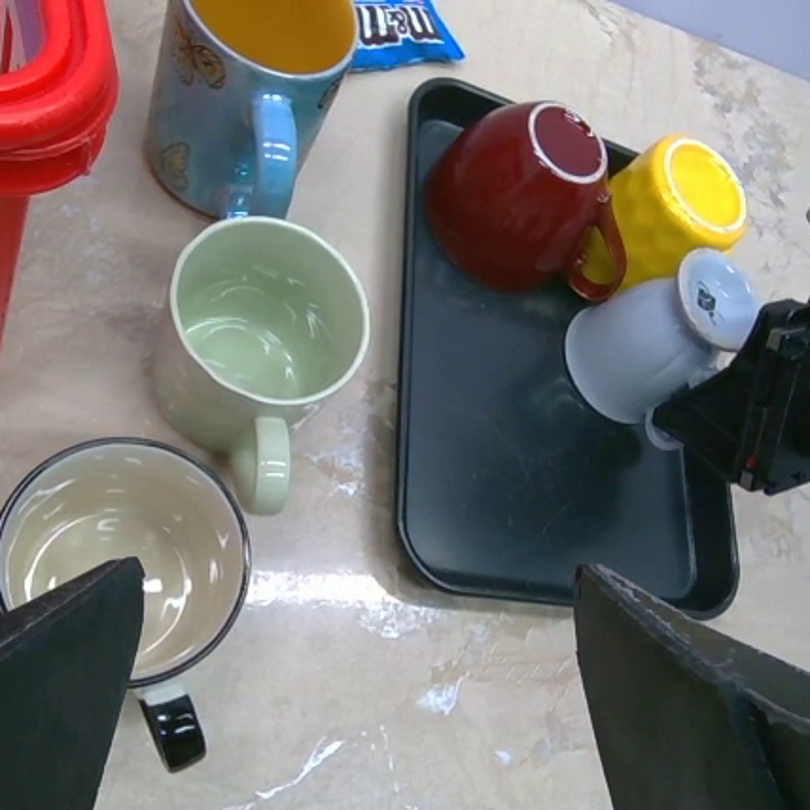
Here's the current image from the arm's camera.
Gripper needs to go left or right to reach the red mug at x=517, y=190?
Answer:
Right.
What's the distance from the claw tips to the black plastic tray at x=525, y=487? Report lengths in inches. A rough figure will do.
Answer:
12 in.
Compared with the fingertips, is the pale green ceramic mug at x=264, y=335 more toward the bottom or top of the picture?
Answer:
Top.
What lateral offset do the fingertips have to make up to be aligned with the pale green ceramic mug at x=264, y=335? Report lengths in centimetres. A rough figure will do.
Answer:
6 cm left.
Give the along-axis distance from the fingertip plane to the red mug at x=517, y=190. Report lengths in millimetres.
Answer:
320 mm.
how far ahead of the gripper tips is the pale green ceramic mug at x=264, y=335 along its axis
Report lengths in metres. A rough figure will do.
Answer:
0.23 m.
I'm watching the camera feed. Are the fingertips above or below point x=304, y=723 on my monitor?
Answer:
Above.
